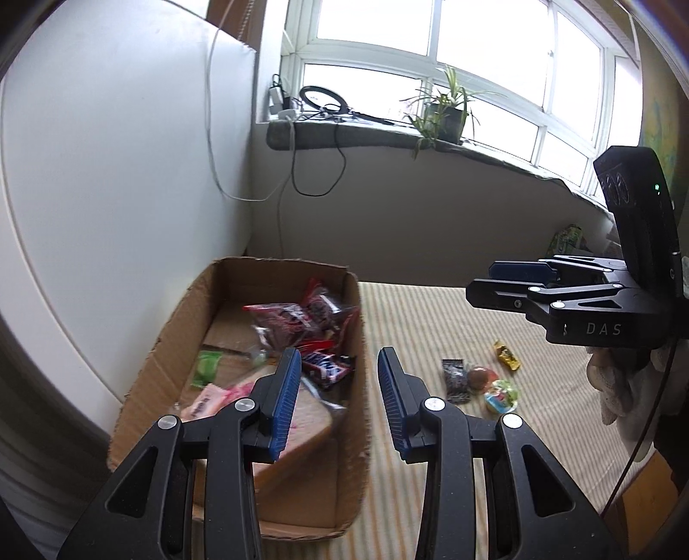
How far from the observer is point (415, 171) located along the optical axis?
0.645 m

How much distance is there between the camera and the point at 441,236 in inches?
30.01

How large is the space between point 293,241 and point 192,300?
1.723ft

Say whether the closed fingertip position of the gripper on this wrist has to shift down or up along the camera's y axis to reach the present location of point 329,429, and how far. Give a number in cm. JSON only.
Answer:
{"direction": "down", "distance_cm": 7.2}

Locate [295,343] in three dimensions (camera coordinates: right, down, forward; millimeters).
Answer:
(-37, 48, 216)

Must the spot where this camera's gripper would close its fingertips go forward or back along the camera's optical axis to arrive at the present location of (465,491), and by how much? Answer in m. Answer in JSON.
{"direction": "back", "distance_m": 0.089}

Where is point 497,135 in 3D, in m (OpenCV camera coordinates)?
(0.971, -0.928, 1.221)

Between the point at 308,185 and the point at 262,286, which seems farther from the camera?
the point at 308,185

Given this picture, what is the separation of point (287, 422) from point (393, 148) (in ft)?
2.237

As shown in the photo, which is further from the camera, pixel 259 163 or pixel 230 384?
pixel 259 163

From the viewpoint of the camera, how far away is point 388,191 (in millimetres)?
676

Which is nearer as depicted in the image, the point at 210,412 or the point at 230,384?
the point at 210,412

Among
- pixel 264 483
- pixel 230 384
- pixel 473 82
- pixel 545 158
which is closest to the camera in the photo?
pixel 264 483

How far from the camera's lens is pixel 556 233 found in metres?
0.773

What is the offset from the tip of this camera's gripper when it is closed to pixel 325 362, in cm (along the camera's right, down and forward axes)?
(-1.1, 3.1, 9.1)

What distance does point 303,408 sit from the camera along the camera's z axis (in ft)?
0.594

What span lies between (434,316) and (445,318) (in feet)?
0.051

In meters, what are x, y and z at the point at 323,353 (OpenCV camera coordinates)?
(-0.015, 0.061, 0.236)

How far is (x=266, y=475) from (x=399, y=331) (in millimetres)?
223

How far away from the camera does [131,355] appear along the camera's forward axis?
0.655 feet

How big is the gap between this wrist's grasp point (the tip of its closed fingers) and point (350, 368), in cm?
9.1

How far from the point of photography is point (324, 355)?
22.9 cm

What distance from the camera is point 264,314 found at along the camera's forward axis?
22.8 cm

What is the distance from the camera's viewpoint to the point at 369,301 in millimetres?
347

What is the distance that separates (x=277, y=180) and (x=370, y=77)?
3.165ft

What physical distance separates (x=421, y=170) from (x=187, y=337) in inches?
26.19

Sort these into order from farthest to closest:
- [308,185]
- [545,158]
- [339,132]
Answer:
[545,158]
[308,185]
[339,132]
